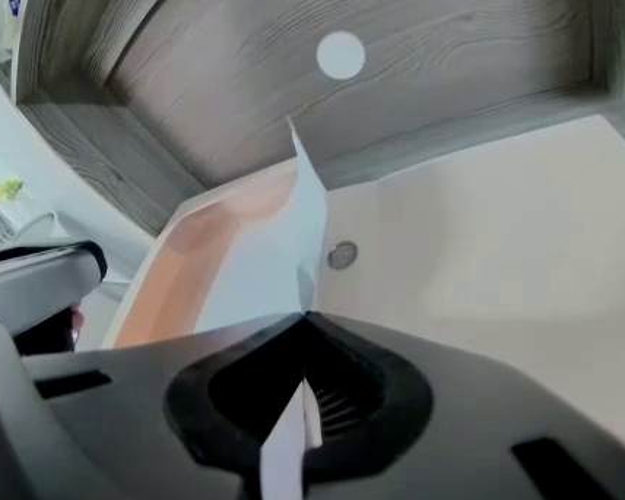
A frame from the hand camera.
viewer distance to the spot at pixel [494, 110] (millimeters): 171
farther of the spot at pixel [324, 334] and the spot at pixel [419, 298]: spot at pixel [419, 298]
round white plug position in the image: [340, 57]
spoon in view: No.
